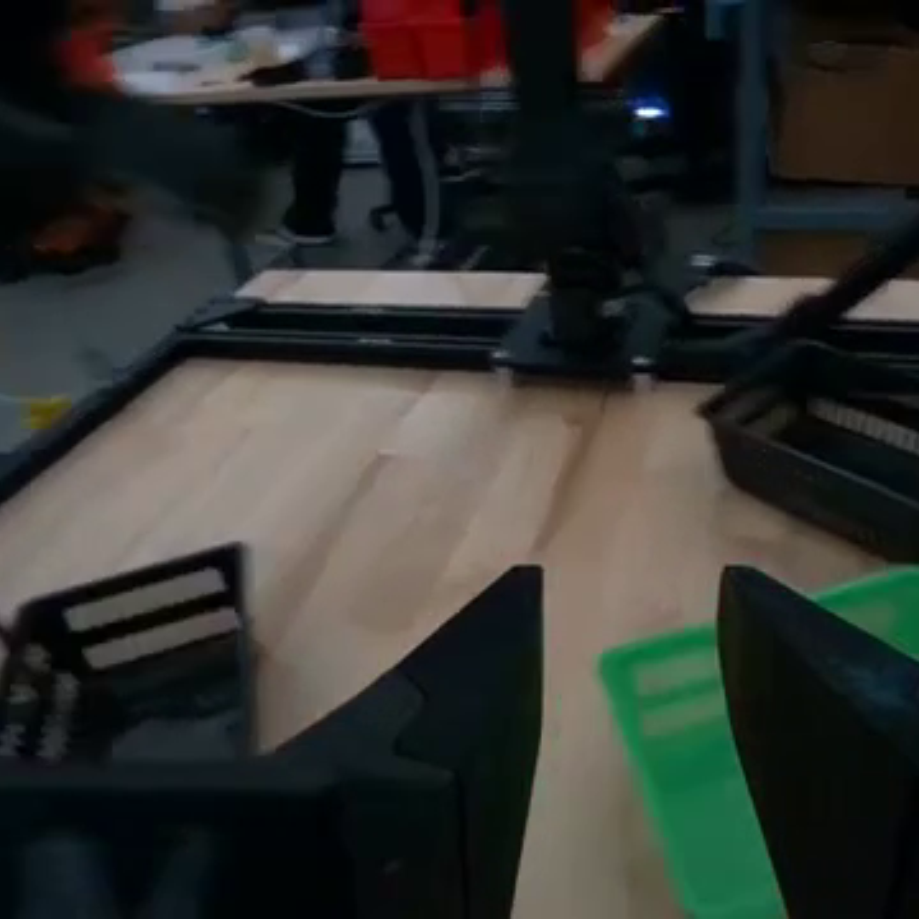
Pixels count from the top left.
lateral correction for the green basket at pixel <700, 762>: Right
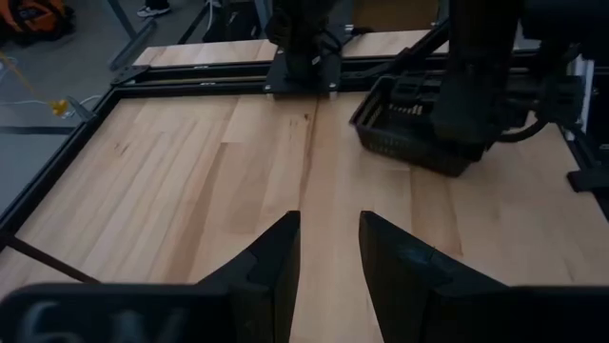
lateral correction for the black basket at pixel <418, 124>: Right
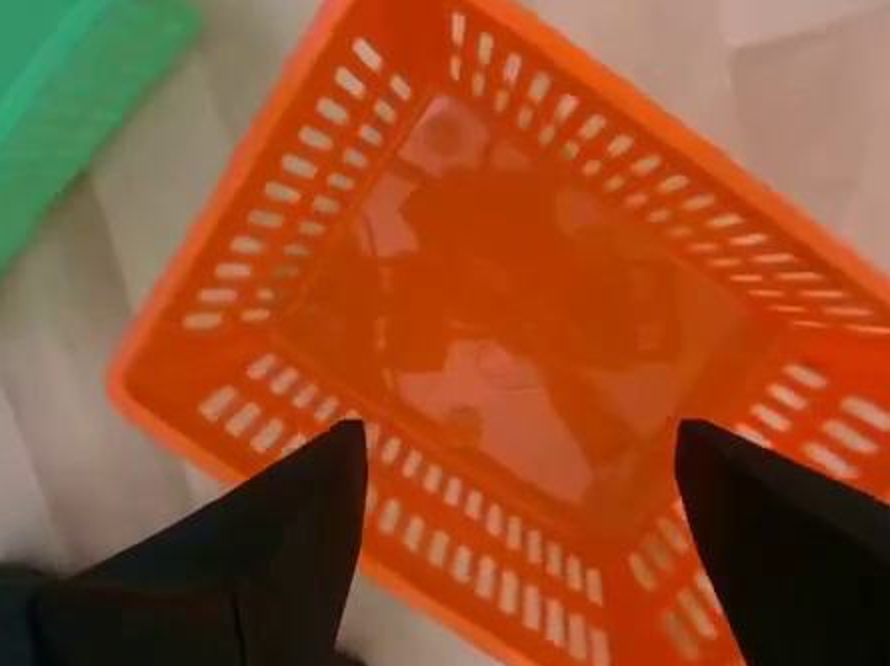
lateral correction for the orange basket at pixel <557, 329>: Right
